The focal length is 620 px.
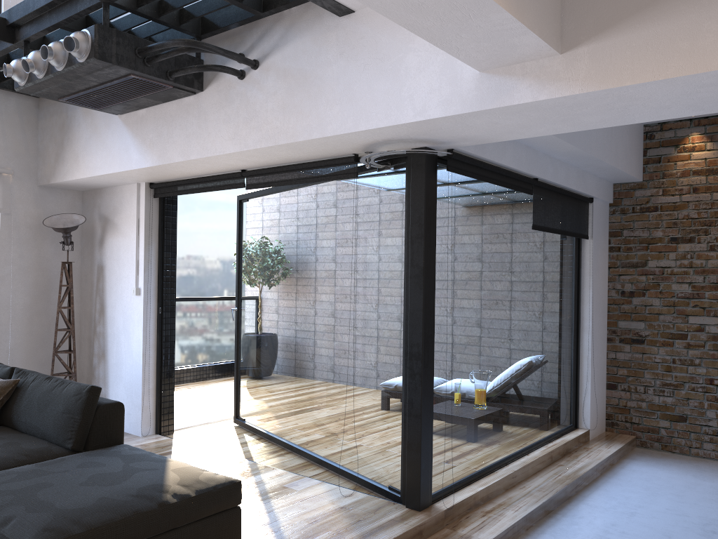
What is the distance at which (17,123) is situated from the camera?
5.17 meters

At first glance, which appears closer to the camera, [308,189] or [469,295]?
[469,295]

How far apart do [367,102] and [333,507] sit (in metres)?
2.23

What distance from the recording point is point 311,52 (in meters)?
3.35

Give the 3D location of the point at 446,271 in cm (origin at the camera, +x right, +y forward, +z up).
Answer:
(53, 377, 5)

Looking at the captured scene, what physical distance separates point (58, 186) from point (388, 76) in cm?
355

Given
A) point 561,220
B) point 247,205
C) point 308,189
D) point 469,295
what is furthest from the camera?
point 247,205

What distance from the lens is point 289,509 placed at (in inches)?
138

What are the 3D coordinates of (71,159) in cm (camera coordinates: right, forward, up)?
(-228, 494, 95)

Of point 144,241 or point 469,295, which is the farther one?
point 144,241

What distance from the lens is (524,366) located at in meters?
4.69

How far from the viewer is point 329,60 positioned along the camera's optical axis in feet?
10.7

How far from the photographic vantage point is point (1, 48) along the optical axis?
419 centimetres

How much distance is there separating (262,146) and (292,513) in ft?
6.80

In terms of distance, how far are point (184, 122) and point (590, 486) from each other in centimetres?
386

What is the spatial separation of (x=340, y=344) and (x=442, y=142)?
1.58 metres

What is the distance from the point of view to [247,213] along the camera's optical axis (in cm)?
548

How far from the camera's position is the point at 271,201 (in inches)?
201

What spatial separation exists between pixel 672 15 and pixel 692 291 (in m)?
3.78

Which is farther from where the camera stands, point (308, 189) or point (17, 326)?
point (17, 326)

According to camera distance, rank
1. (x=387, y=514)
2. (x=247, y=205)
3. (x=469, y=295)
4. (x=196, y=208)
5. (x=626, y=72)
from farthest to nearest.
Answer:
1. (x=196, y=208)
2. (x=247, y=205)
3. (x=469, y=295)
4. (x=387, y=514)
5. (x=626, y=72)

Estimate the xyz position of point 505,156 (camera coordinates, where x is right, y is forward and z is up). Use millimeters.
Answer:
(947, 4010, 788)

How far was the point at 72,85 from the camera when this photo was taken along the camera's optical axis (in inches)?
152
